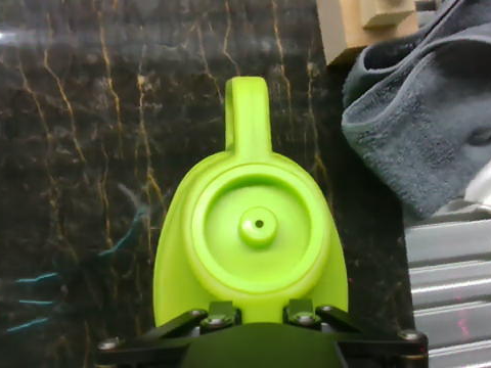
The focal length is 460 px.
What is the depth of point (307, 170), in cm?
41.7
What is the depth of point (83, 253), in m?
0.38
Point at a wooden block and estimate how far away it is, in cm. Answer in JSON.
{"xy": [348, 37], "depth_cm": 36.0}
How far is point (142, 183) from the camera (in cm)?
39.4
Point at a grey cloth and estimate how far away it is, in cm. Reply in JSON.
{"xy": [447, 86], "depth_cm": 39.2}
